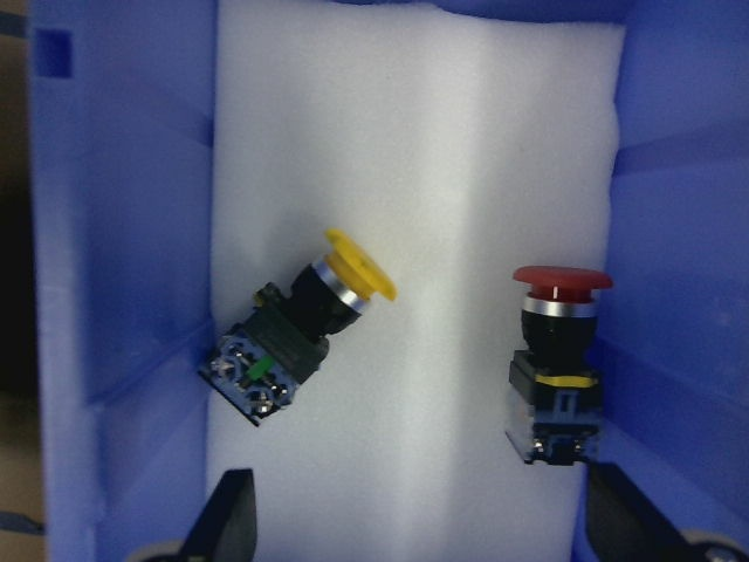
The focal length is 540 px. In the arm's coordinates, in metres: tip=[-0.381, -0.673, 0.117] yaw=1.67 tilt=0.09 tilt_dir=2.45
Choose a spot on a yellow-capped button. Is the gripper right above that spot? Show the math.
Yellow-capped button: at (352, 264)
Going straight down, the gripper lands at: (391, 399)
Offset right in the picture: about -0.017 m
Offset up in the picture: about 0.063 m
Picture right, in the arm's axes = (cos(yaw), sin(yaw)) = (cos(1.67), sin(1.67)) = (-0.099, 0.995)
Picture up, in the arm's axes = (-sin(yaw), cos(yaw)) = (-0.995, -0.099)
Move = offset right * picture right + offset up * picture up = -0.017 * (-0.099, 0.995) + 0.063 * (-0.995, -0.099) = (-0.061, -0.023) m
Target = tip + move = (-0.381, -0.673) + (-0.061, -0.023) = (-0.442, -0.696) m
Distance to move = sqrt((-0.061)^2 + (-0.023)^2) = 0.065 m
Lined up (within 0.02 m)? 0.065 >= 0.02, so no
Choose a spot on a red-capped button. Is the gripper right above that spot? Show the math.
Red-capped button: at (552, 283)
Going straight down, the gripper lands at: (391, 399)
Offset right in the picture: about 0.062 m
Offset up in the picture: about 0.053 m
Picture right, in the arm's axes = (cos(yaw), sin(yaw)) = (cos(1.67), sin(1.67)) = (-0.099, 0.995)
Picture up, in the arm's axes = (-sin(yaw), cos(yaw)) = (-0.995, -0.099)
Move = offset right * picture right + offset up * picture up = 0.062 * (-0.099, 0.995) + 0.053 * (-0.995, -0.099) = (-0.059, 0.056) m
Target = tip + move = (-0.381, -0.673) + (-0.059, 0.056) = (-0.440, -0.617) m
Distance to move = sqrt((-0.059)^2 + 0.056^2) = 0.081 m
Lined up (within 0.02 m)? 0.081 >= 0.02, so no
